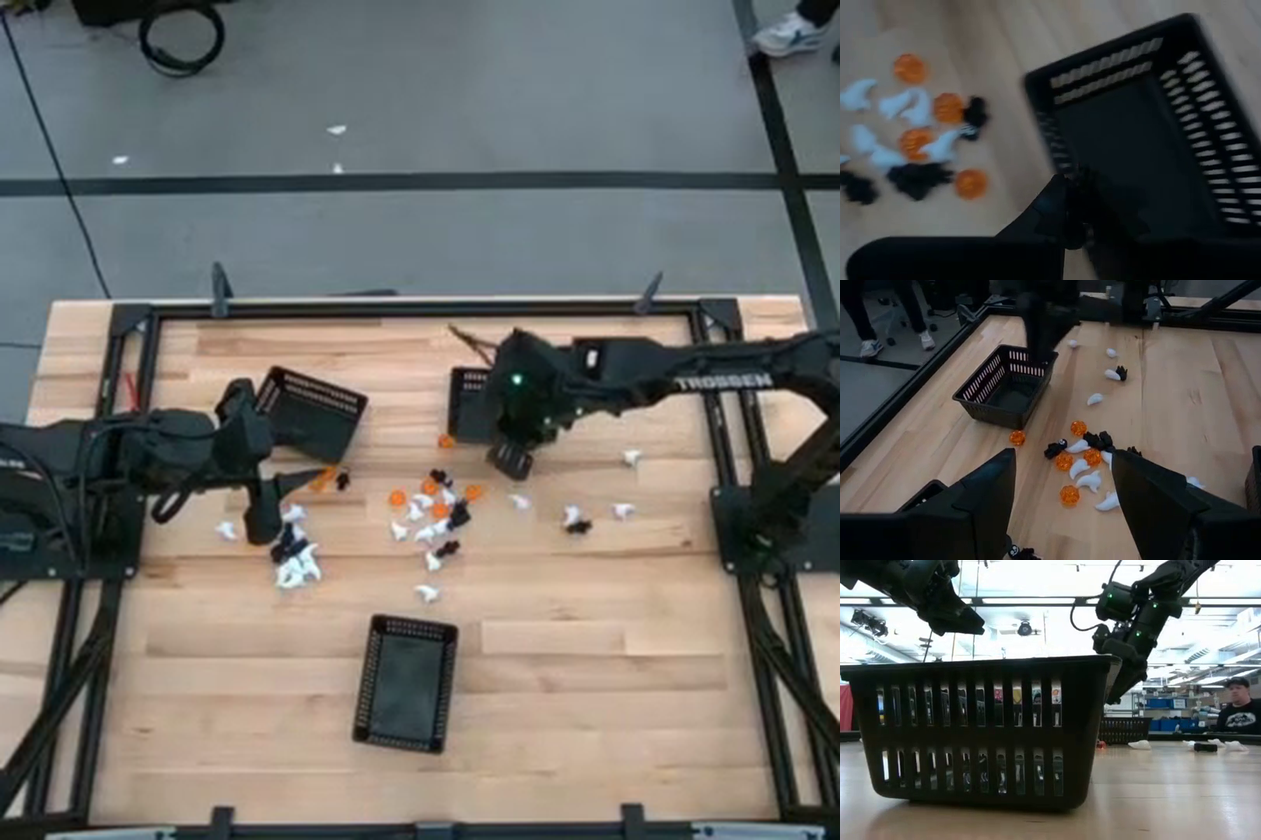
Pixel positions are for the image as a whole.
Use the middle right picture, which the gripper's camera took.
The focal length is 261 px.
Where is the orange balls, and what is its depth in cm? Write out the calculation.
Position in the image: (1070, 494)
Endpoints: (1069, 485), (1069, 507)
Apparent size = 507 - 485 = 22 px
Actual size ≈ 2.6 cm
Depth = focal length * actual size / apparent size = 261 * 2.6 / 22 = 30.8 cm
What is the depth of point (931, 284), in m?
2.681
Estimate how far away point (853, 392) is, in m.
1.854
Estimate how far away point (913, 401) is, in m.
0.450
